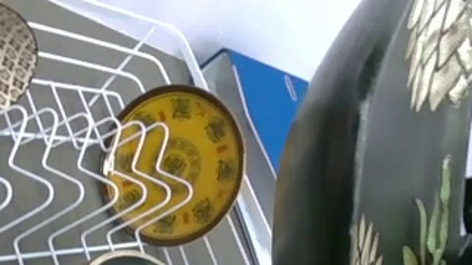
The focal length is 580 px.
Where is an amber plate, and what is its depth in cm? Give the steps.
Pixel: (201, 152)
Opposite edges: (145, 240), (204, 90)
Span in the image = sqrt((204 - 145)^2 + (240 - 90)^2) = 161 px
Physical span: about 14.9 cm
Depth = focal length * physical span / span in the image = 580 * 14.9 / 161 = 53.7 cm
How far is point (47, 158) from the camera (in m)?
0.51
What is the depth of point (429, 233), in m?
0.25
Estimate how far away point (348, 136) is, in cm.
8.9
